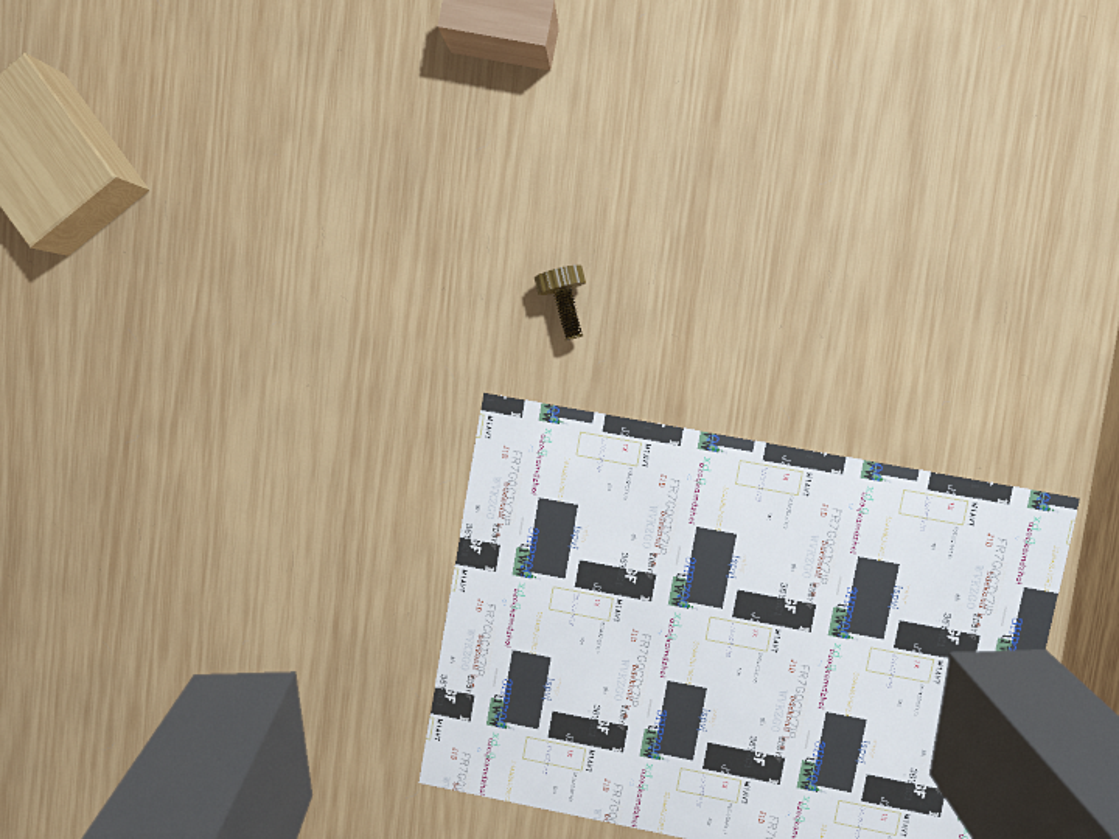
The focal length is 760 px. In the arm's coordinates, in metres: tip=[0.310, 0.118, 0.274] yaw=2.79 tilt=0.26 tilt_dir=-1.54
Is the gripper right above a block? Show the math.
Block: pixel (501, 30)
Where the gripper would land: (616, 456)
Gap right in the picture ≈ -0.050 m
Gap up in the picture ≈ 0.200 m
Picture right, in the arm's axes = (cos(yaw), sin(yaw)) = (cos(2.79), sin(2.79)) = (-0.939, 0.344)
Picture up, in the arm's axes = (-sin(yaw), cos(yaw)) = (-0.344, -0.939)
Move = gap right × picture right + gap up × picture up = -0.050 × (-0.939, 0.344) + 0.200 × (-0.344, -0.939) = (-0.022, -0.205) m
Goal = tip + move = (0.310, 0.118) + (-0.022, -0.205) = (0.288, -0.087) m
Length of the move = √((-0.022)² + (-0.205)²) = 0.206 m
Lined up (within 0.02 m)? 0.206 ≥ 0.02, so no
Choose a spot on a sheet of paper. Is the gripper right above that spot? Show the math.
Sheet of paper: pixel (721, 626)
Where the gripper would land: (616, 456)
Gap right in the picture ≈ 0.053 m
Gap up in the picture ≈ -0.087 m
Picture right, in the arm's axes = (cos(yaw), sin(yaw)) = (cos(2.79), sin(2.79)) = (-0.939, 0.344)
Picture up, in the arm's axes = (-sin(yaw), cos(yaw)) = (-0.344, -0.939)
Move = gap right × picture right + gap up × picture up = 0.053 × (-0.939, 0.344) + (-0.087) × (-0.344, -0.939) = (-0.020, 0.100) m
Goal = tip + move = (0.310, 0.118) + (-0.020, 0.100) = (0.290, 0.218) m
Length of the move = √((-0.020)² + 0.100²) = 0.102 m
Lined up (within 0.02 m)? 0.102 ≥ 0.02, so no
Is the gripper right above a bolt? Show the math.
Bolt: pixel (563, 294)
Where the gripper would land: (616, 456)
Gap right in the picture ≈ -0.024 m
Gap up in the picture ≈ 0.081 m
Picture right, in the arm's axes = (cos(yaw), sin(yaw)) = (cos(2.79), sin(2.79)) = (-0.939, 0.344)
Picture up, in the arm's axes = (-sin(yaw), cos(yaw)) = (-0.344, -0.939)
Move = gap right × picture right + gap up × picture up = -0.024 × (-0.939, 0.344) + 0.081 × (-0.344, -0.939) = (-0.005, -0.084) m
Goal = tip + move = (0.310, 0.118) + (-0.005, -0.084) = (0.305, 0.034) m
Length of the move = √((-0.005)² + (-0.084)²) = 0.084 m
Lined up (within 0.02 m)? 0.084 ≥ 0.02, so no
